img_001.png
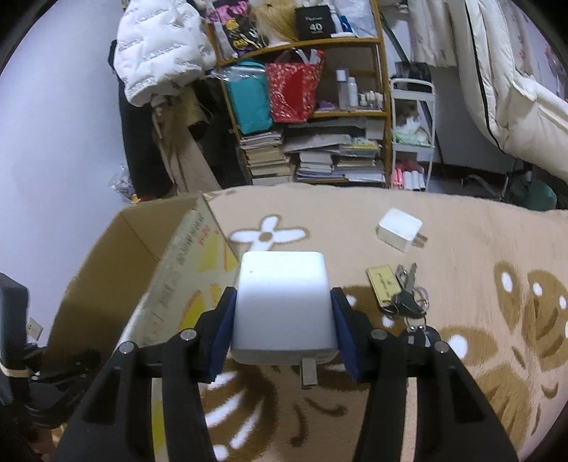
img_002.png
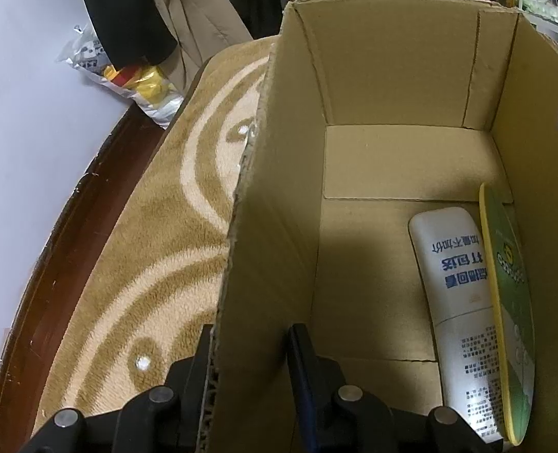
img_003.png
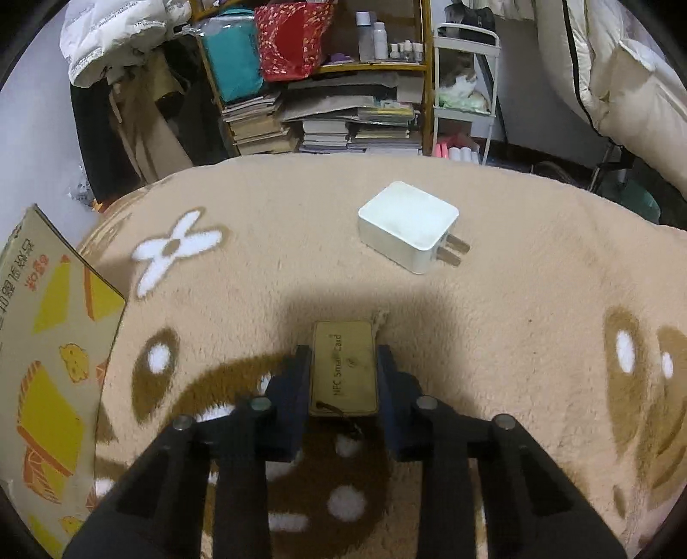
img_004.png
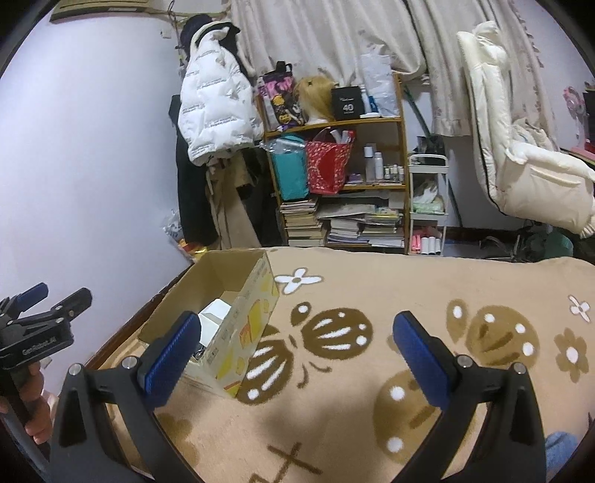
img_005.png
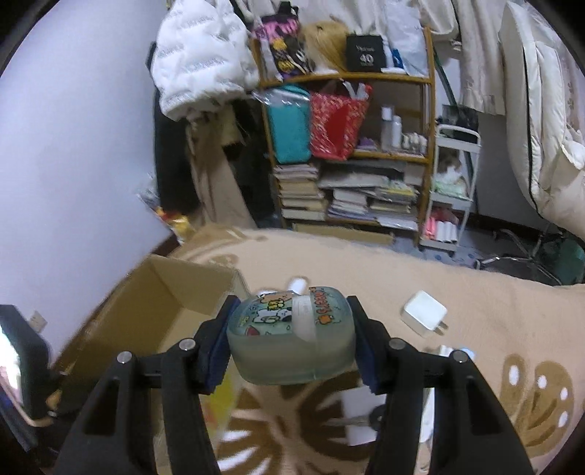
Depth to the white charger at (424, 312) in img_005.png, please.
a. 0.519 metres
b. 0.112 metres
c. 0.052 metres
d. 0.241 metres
d.

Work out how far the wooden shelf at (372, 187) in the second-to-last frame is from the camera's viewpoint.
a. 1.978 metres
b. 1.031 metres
b.

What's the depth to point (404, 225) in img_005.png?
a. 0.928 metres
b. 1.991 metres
a.

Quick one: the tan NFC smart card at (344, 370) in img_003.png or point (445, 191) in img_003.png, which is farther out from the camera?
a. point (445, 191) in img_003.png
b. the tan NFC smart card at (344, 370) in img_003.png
a.

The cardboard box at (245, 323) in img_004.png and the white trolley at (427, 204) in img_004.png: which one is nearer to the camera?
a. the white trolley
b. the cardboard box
b.

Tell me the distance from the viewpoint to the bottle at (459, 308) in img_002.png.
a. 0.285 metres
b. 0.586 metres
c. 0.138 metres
c.

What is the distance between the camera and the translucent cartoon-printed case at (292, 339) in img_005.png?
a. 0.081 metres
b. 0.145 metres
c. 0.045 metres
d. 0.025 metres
a.

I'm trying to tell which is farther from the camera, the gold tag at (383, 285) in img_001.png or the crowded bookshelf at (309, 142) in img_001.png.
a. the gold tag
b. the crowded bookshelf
b.

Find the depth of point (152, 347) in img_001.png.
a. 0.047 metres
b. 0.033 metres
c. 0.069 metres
c.

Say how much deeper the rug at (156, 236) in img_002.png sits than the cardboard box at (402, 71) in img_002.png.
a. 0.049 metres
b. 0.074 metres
b.

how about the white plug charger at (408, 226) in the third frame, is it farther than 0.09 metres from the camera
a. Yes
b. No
a.

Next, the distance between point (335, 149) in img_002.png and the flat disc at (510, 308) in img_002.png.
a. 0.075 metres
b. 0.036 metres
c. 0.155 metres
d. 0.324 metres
c.

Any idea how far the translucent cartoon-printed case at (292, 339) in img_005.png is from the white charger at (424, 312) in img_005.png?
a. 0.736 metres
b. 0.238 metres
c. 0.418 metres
b.

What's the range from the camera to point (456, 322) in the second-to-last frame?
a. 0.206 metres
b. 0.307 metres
b.

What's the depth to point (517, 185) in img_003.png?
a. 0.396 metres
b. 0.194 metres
b.

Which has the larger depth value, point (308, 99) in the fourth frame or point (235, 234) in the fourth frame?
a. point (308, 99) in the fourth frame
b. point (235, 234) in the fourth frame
b.

